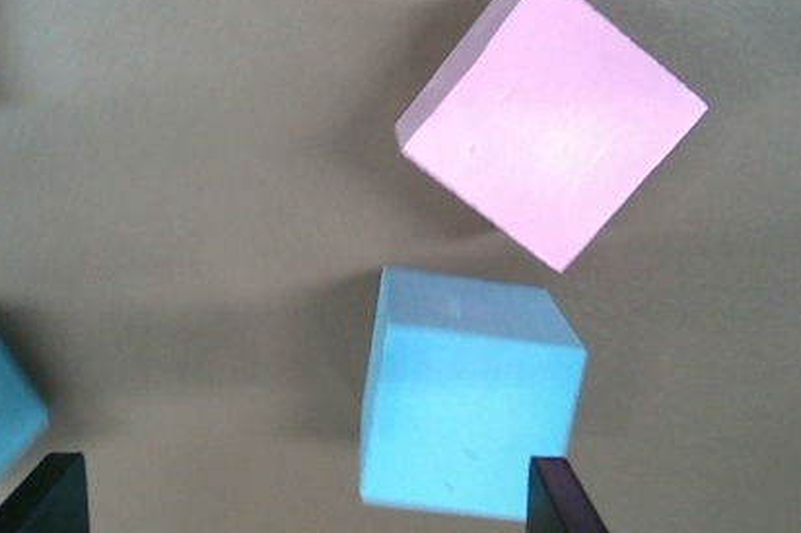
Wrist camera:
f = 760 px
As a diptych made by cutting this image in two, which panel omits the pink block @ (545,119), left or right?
left
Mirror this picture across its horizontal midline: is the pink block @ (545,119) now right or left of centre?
right
